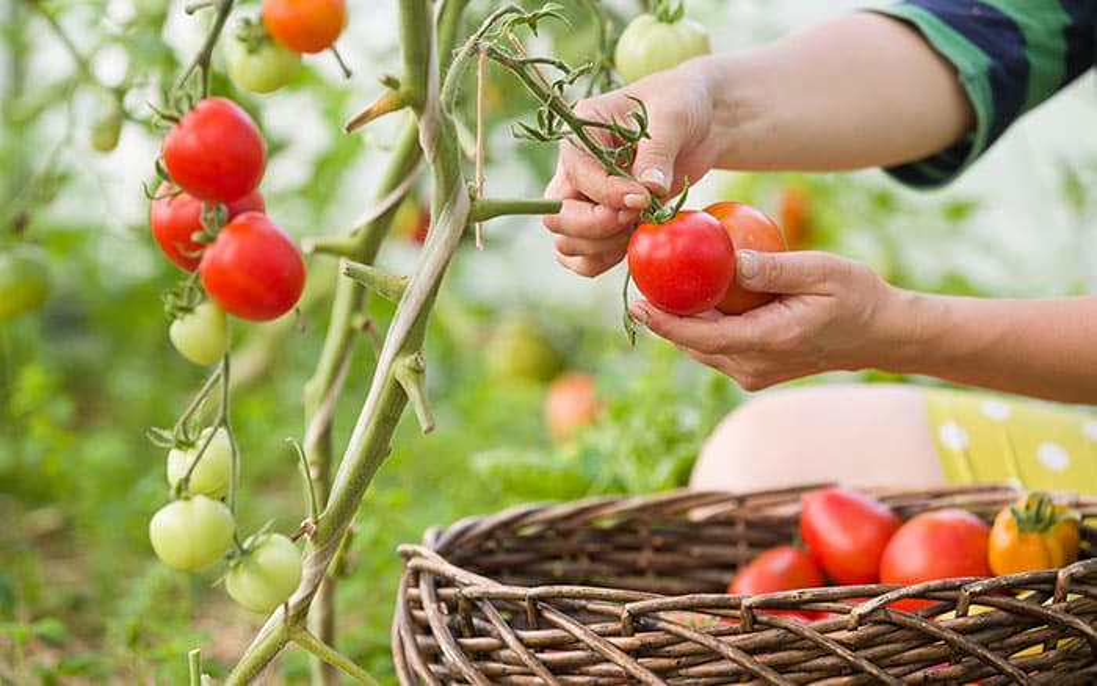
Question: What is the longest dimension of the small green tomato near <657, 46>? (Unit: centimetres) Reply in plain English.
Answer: Estimated 5.8 centimeters.

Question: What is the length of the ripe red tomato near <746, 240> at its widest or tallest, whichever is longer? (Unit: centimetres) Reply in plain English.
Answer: 5.8 centimeters end to end.

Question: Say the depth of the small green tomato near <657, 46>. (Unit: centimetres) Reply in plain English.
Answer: 118.5 centimeters.

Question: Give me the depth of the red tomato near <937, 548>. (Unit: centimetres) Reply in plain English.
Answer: About 122.4 centimeters.

